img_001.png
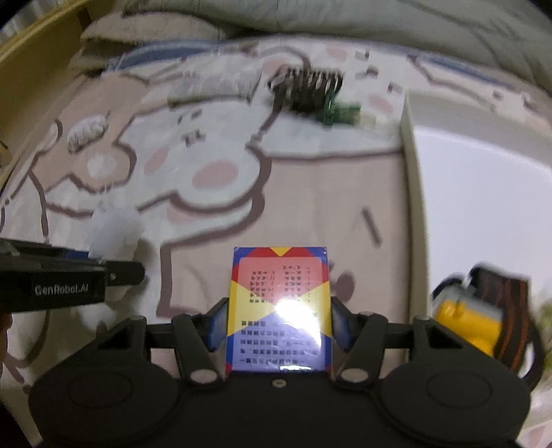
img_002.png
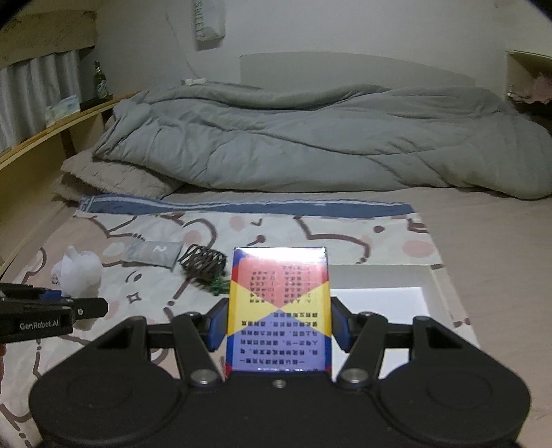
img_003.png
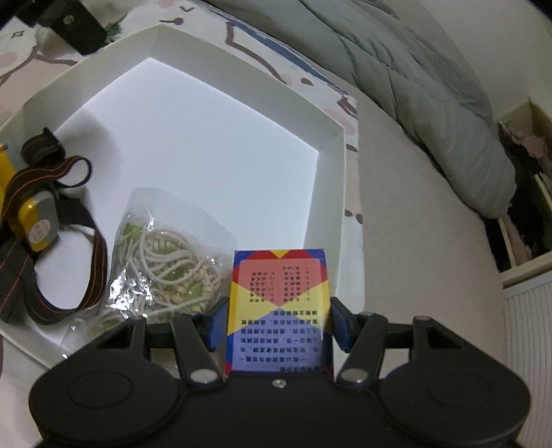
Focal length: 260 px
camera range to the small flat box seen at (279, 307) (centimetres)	13
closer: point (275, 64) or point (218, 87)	point (218, 87)
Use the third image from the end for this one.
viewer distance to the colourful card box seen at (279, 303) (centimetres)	13
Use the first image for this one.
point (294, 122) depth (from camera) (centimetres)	28
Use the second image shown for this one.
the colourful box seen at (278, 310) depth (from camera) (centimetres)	12
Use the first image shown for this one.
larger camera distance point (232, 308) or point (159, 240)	point (159, 240)
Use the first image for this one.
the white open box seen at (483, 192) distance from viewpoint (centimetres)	20
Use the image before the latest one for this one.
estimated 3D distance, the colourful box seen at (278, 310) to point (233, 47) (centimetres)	122
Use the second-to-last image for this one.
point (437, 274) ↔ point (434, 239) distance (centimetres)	15
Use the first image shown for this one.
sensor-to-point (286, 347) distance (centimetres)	12
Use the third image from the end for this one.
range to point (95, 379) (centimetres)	4
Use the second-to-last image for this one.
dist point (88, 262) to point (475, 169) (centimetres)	91
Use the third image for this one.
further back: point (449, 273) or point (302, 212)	point (449, 273)
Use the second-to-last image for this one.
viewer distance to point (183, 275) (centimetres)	46
